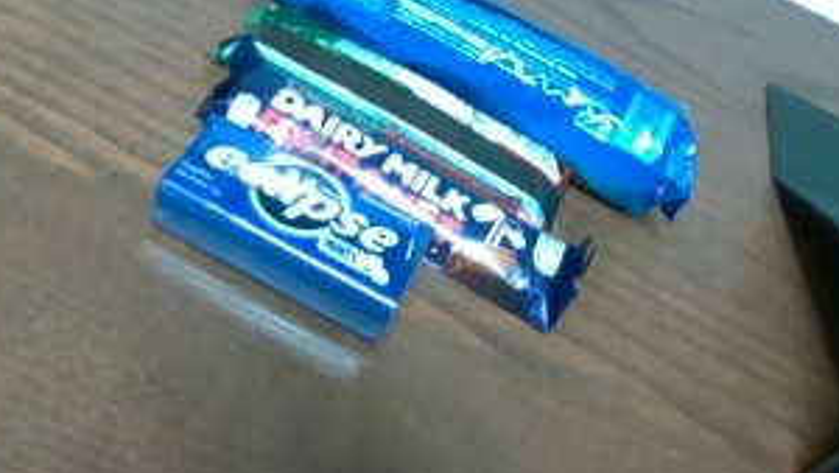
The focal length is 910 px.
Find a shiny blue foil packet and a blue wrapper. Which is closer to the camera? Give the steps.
Shiny blue foil packet: pixel (616, 127), depth ≈ 32.6 cm
Blue wrapper: pixel (255, 205), depth ≈ 26.6 cm
Compare the depths: 26.6 < 32.6
Answer: blue wrapper
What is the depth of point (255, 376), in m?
0.256
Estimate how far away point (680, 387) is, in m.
0.309
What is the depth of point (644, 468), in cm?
28.2
